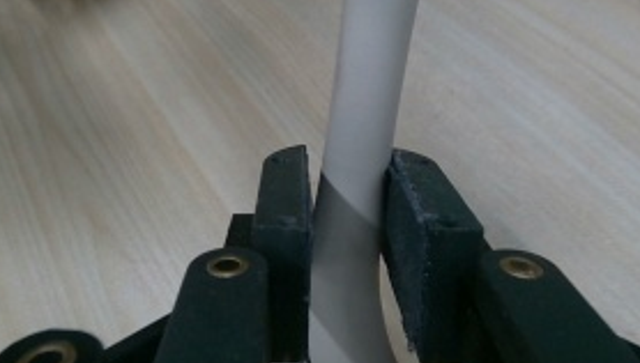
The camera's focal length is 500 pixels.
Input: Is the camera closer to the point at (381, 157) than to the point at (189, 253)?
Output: Yes.
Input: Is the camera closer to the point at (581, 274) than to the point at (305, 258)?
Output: No.
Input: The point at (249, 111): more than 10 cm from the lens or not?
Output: Yes.
